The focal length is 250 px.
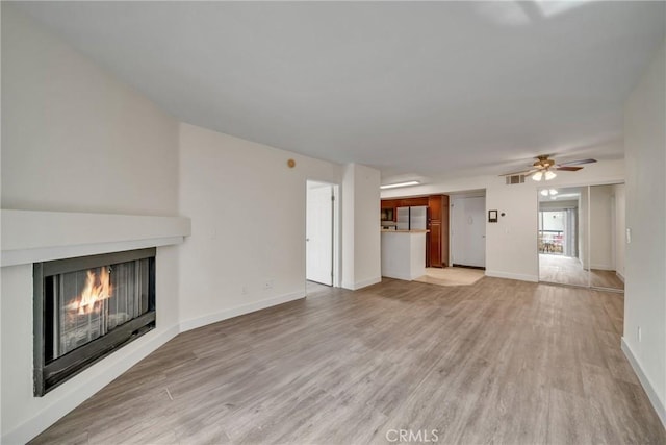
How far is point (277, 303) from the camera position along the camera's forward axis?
393cm

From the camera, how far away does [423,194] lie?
7.47 meters

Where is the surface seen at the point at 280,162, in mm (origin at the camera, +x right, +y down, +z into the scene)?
(-826, -949, 3977)

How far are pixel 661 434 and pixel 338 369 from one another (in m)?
2.05

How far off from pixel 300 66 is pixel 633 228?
3144mm

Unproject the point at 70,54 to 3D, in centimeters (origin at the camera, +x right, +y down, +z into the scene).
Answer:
(-179, -114, 172)

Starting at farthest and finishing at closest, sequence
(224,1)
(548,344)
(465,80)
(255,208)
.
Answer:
(255,208), (548,344), (465,80), (224,1)

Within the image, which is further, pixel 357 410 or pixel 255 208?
pixel 255 208

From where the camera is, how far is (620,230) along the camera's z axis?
4812 mm

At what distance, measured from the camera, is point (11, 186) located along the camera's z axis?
1.43 metres

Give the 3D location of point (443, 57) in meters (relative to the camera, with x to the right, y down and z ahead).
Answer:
(0.78, -1.16, 1.79)

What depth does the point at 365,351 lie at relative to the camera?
2510 mm

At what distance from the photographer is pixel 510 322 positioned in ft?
10.8

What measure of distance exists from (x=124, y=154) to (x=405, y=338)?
10.7ft

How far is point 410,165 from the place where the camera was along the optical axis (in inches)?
198

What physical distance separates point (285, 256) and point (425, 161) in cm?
304

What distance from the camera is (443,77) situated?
6.66ft

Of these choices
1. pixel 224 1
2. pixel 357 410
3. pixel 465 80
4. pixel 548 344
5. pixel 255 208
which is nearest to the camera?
pixel 224 1

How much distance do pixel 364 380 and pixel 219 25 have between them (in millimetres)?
2677

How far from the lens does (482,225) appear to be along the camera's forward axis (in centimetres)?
743

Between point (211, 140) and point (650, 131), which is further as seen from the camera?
point (211, 140)

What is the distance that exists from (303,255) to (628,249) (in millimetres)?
3830

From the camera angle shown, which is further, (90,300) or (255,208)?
(255,208)
